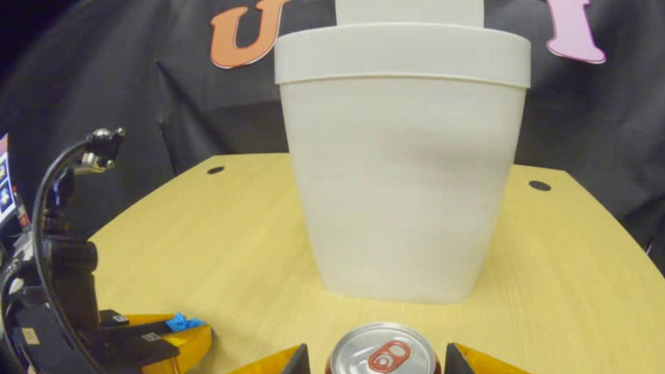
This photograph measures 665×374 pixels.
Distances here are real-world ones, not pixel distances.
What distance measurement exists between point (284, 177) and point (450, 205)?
467 mm

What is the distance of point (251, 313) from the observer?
0.797 ft

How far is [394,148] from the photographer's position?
176 millimetres

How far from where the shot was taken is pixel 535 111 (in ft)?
1.703

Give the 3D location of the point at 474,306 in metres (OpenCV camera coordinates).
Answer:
(0.133, 0.127, 0.215)

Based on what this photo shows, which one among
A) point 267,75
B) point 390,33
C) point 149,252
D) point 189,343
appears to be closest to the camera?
point 390,33

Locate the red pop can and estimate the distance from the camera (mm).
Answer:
(383, 364), 100 mm

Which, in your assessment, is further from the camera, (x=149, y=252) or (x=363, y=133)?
(x=149, y=252)

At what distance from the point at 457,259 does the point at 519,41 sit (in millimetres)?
196

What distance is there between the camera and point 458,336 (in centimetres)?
18.6

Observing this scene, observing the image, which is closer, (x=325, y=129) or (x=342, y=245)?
(x=325, y=129)

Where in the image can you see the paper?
(182, 324)

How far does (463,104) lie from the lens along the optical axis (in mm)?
148

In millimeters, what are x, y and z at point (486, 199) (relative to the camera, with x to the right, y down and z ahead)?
(107, 7, 173)

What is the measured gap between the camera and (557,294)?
199mm

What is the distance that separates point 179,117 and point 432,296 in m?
1.042

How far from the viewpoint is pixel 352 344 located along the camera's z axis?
11.3cm

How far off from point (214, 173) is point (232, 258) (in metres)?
0.454

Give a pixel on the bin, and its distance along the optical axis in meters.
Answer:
(400, 160), 0.178 meters

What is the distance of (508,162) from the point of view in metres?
0.159
